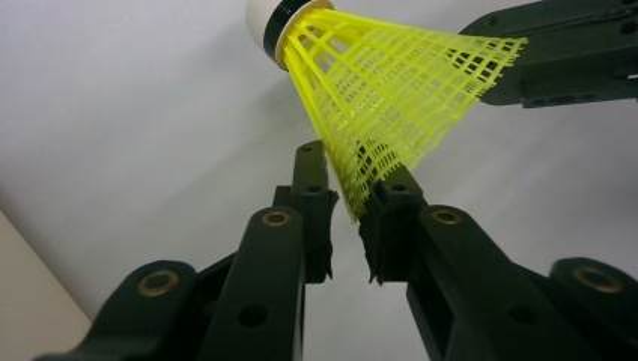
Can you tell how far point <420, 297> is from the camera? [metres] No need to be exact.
approx. 0.08 metres

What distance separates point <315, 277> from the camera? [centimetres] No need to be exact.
approx. 9 centimetres

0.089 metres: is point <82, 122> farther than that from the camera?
yes

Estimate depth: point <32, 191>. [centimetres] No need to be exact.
approx. 14 centimetres

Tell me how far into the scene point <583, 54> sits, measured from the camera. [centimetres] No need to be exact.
approx. 8 centimetres

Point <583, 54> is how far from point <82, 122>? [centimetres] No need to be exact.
approx. 18 centimetres

